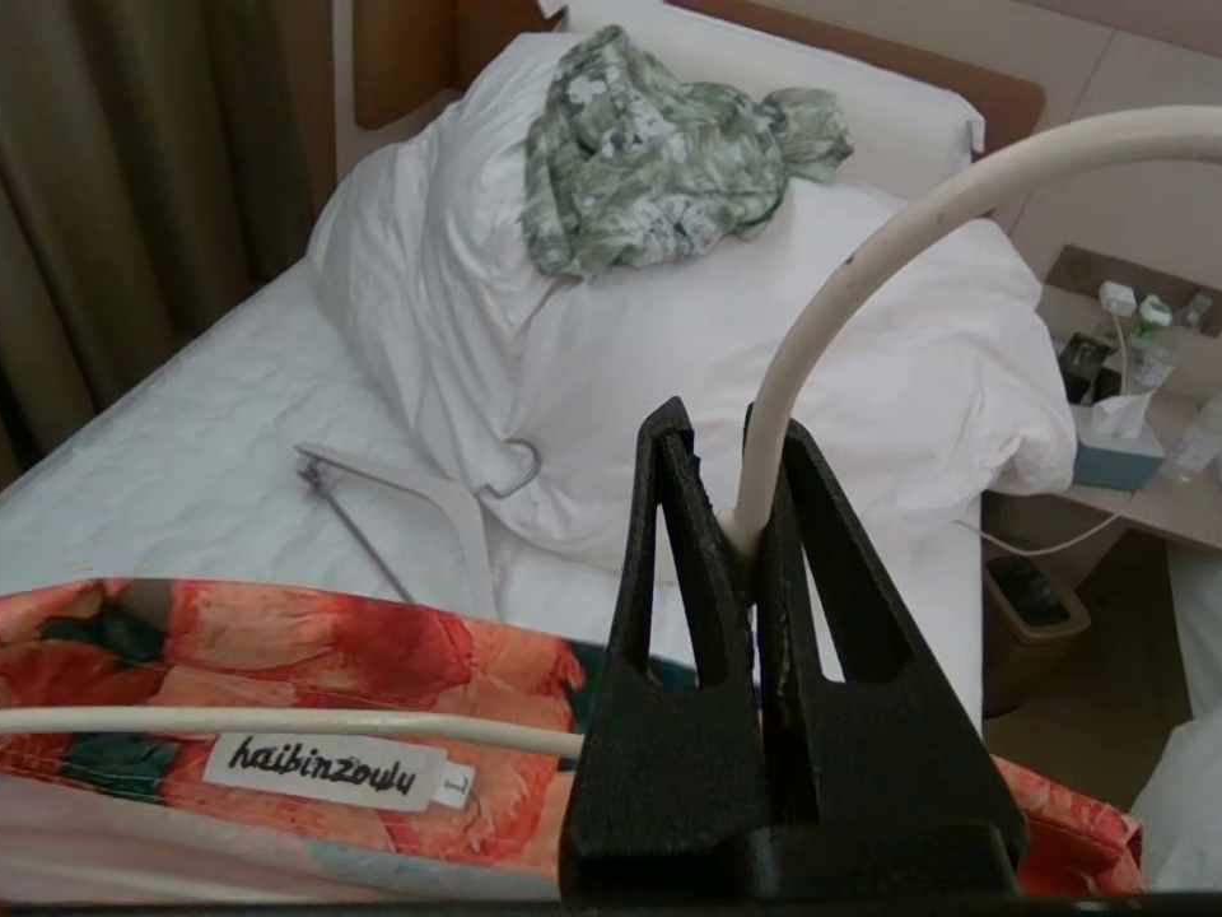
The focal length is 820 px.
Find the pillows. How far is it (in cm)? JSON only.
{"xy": [663, 369], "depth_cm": 95.5}
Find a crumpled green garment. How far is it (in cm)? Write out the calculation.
Pixel: (649, 154)
Endpoints: (526, 134), (776, 213)
Size in pixels = sqrt((776 - 526)^2 + (213 - 134)^2) = 262 px
Real size ≈ 31.3 cm
Depth = focal length * real size / size in pixels = 820 * 31.3 / 262 = 98.0 cm
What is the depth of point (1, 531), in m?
0.917
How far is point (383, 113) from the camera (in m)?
1.433
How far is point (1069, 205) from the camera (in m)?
1.545
